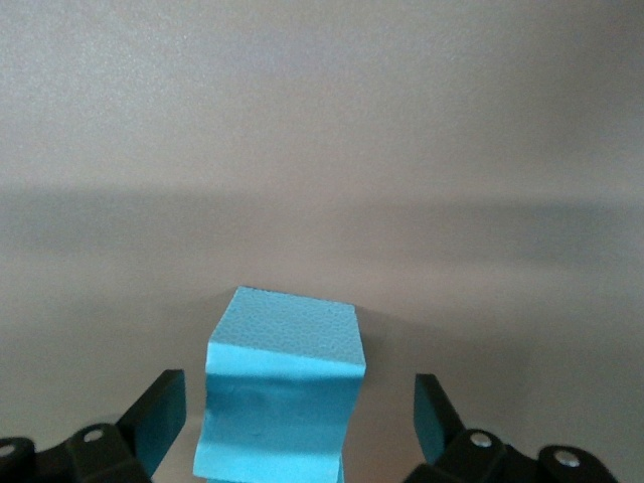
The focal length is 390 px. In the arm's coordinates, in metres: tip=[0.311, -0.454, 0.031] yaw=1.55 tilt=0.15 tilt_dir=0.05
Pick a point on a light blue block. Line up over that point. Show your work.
Light blue block: pixel (282, 403)
Where the gripper would land: (300, 393)
Gap right in the picture ≈ -0.006 m
Gap up in the picture ≈ 0.008 m (as if seen from straight overhead; perspective puts the point's pixel below the landing spot)
Picture right, in the arm's axes = (cos(yaw), sin(yaw)) = (cos(1.55), sin(1.55)) = (0.021, 1.000)
Picture up, in the arm's axes = (-sin(yaw), cos(yaw)) = (-1.000, 0.021)
Move = gap right * picture right + gap up * picture up = -0.006 * (0.021, 1.000) + 0.008 * (-1.000, 0.021) = (-0.008, -0.006) m
New position = tip + move = (0.311, -0.454) + (-0.008, -0.006) = (0.303, -0.460) m
Distance to move = sqrt((-0.008)^2 + (-0.006)^2) = 0.010 m
Lined up before moving (within 0.02 m)? 0.010 < 0.02, so yes
